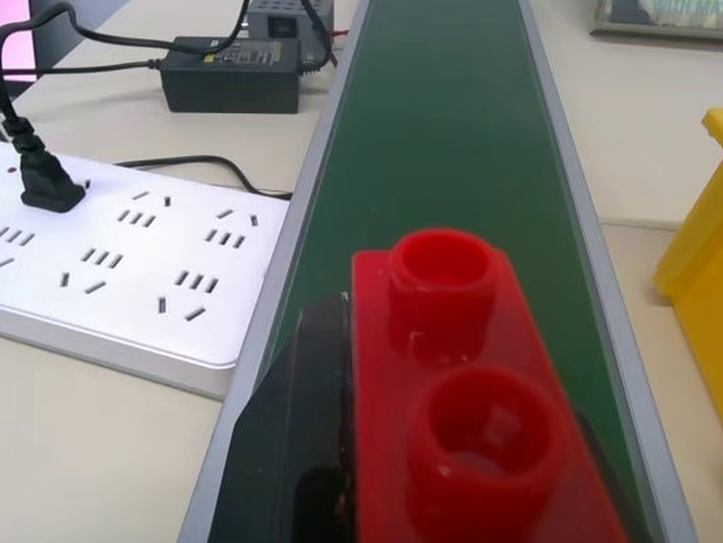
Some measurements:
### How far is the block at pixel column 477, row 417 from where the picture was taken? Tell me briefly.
Looks like 6.3 cm.

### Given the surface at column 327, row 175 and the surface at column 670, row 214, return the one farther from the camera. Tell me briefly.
The surface at column 670, row 214, I'd say.

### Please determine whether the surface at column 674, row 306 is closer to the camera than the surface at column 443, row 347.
No

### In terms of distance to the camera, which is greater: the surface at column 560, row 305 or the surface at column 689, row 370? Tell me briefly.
I'd go with the surface at column 689, row 370.

